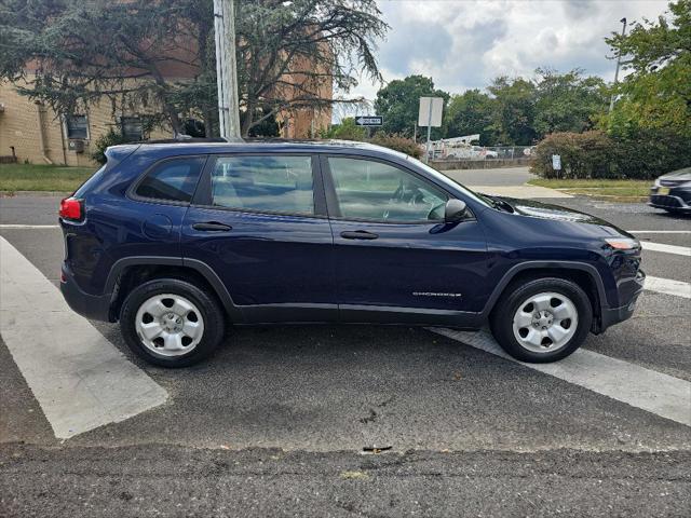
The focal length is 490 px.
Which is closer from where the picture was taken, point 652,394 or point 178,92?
point 652,394

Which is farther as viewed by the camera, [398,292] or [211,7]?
[211,7]

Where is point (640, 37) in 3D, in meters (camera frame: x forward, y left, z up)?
(14.73, -8.95, 6.72)

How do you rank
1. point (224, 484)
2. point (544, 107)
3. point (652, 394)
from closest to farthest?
point (224, 484), point (652, 394), point (544, 107)

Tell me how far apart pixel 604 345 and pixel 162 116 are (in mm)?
19999

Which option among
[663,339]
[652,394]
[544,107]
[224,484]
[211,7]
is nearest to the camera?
[224,484]

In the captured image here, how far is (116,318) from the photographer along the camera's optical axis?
3738mm

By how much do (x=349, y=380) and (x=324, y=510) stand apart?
4.12 feet

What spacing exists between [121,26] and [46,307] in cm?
1637

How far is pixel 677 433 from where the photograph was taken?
9.34 feet

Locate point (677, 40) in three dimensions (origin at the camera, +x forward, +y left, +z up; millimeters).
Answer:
(14312, -9772, 6436)

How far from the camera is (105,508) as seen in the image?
7.43 feet

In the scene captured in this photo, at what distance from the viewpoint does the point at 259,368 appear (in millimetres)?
3645

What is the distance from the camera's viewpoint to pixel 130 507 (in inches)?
89.4

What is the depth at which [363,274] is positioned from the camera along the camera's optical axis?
3.51m

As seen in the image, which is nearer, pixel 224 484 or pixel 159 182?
pixel 224 484

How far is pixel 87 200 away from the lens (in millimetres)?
3559

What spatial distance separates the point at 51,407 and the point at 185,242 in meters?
1.34

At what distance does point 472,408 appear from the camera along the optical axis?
3.12 m

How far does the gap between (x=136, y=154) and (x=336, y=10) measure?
54.4 feet

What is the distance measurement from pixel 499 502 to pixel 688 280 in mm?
5210

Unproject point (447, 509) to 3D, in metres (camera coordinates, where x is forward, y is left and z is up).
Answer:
(2.26, -0.47, -1.17)

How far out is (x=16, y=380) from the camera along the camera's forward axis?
3.42 meters
